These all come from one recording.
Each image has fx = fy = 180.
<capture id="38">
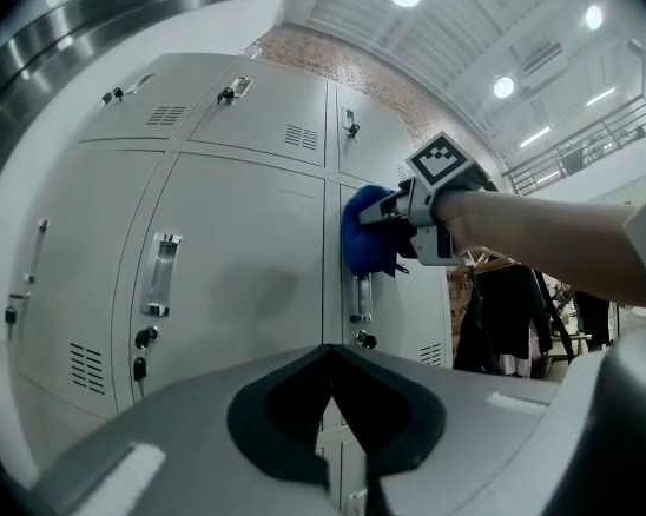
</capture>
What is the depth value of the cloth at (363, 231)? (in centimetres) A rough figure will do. 28
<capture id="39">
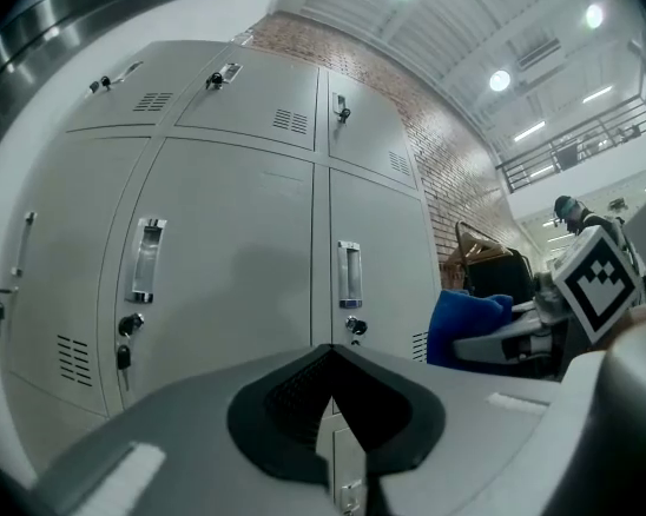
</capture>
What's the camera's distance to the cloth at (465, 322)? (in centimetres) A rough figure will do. 14
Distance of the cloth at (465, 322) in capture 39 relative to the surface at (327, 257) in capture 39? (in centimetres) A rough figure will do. 20
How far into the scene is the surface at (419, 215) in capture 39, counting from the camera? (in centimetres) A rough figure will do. 40
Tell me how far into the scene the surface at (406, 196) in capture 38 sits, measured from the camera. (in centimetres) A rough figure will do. 21
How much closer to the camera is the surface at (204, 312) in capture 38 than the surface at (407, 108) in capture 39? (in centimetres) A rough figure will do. 161
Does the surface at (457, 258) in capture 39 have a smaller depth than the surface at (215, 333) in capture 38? no
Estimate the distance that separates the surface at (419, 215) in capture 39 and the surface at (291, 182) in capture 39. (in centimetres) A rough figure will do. 31
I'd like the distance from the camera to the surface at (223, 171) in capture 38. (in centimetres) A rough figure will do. 25
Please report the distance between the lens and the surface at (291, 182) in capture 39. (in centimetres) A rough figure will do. 28
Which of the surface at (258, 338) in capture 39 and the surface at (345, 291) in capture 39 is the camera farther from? surface at (345, 291) in capture 39
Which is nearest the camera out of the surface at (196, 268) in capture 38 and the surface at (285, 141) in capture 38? surface at (196, 268) in capture 38
